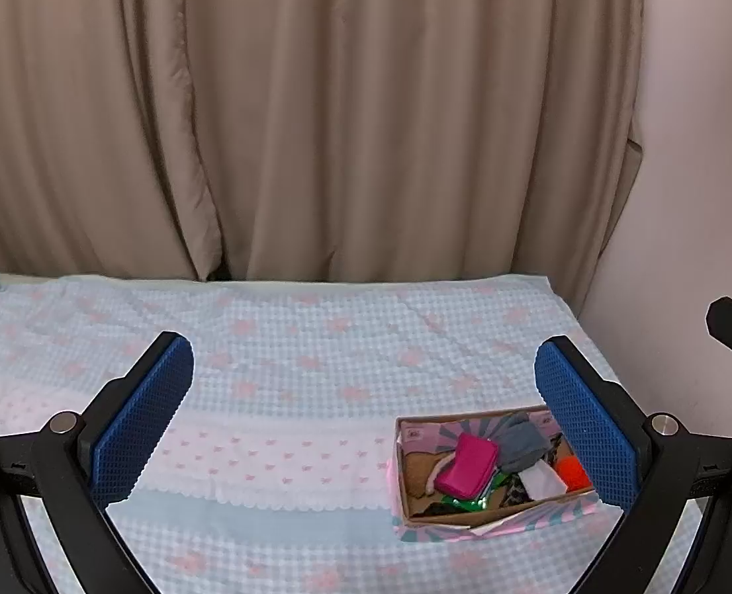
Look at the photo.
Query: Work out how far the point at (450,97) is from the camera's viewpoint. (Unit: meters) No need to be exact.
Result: 0.79
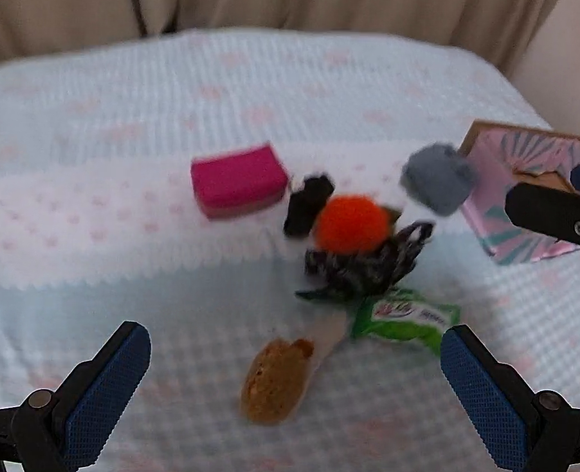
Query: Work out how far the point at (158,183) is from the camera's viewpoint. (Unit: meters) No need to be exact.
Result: 0.40
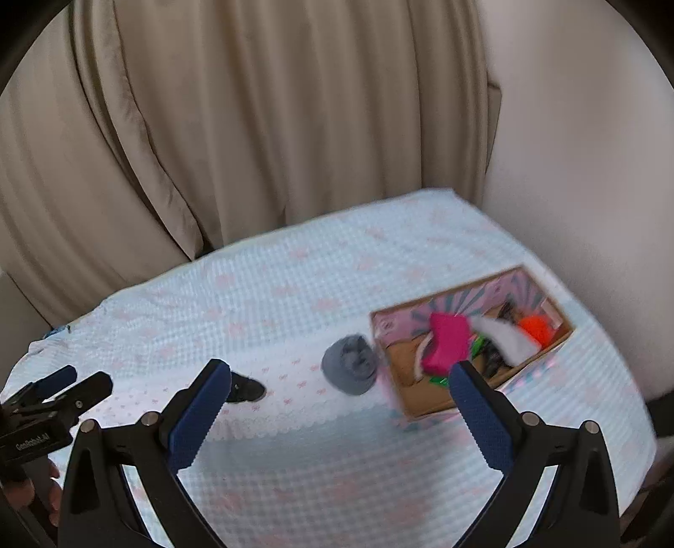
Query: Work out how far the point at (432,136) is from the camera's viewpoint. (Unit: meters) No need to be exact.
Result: 0.76
